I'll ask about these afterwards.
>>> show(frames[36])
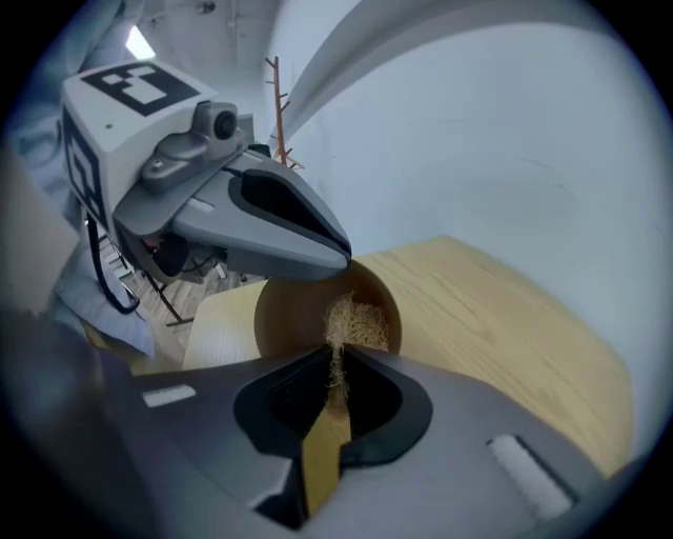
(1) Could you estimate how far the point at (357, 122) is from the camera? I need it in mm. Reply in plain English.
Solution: The point at (357, 122) sits 552 mm from the camera.
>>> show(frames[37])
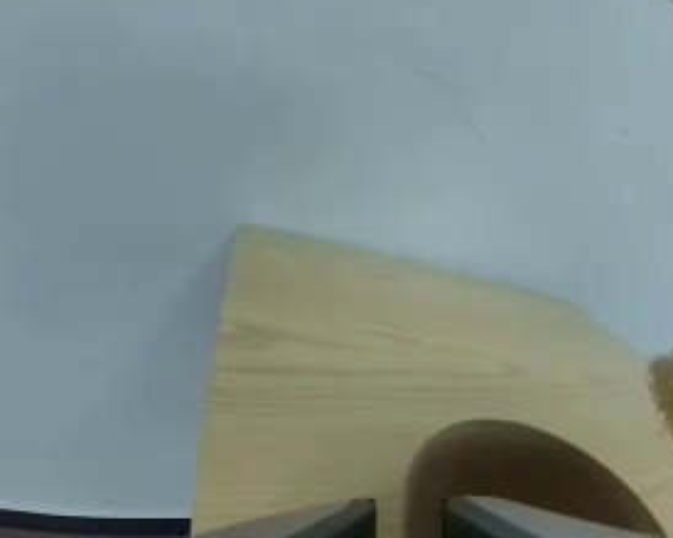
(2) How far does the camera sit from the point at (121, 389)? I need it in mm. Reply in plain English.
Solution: The z-distance from the camera to the point at (121, 389) is 503 mm.
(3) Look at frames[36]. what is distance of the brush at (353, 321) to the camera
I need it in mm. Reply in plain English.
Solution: The distance from the camera to the brush at (353, 321) is 123 mm.
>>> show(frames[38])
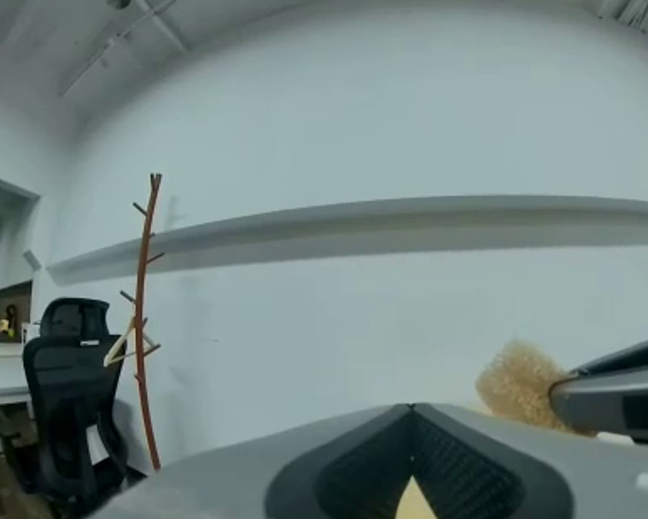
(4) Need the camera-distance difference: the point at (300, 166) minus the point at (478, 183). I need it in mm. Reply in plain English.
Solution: From the camera, the point at (300, 166) is more distant than the point at (478, 183) by 264 mm.
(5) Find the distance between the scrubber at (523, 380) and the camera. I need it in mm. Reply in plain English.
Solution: The distance from the camera to the scrubber at (523, 380) is 119 mm.
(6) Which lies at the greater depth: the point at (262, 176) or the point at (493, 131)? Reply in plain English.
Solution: Seen from the camera, of the point at (262, 176) and the point at (493, 131) the further one is the point at (262, 176).
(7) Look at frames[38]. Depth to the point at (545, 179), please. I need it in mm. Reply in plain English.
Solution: Seen from the camera, the point at (545, 179) lies at a depth of 640 mm.
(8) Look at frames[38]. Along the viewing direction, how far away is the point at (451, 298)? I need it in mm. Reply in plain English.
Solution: The distance between the camera and the point at (451, 298) comes out to 820 mm.
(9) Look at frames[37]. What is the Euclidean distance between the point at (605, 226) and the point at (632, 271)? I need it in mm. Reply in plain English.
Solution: A straight line from the point at (605, 226) to the point at (632, 271) would be 174 mm long.
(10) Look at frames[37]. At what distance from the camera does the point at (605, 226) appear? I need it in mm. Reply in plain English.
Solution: From where the picture was taken, the point at (605, 226) is about 576 mm away.
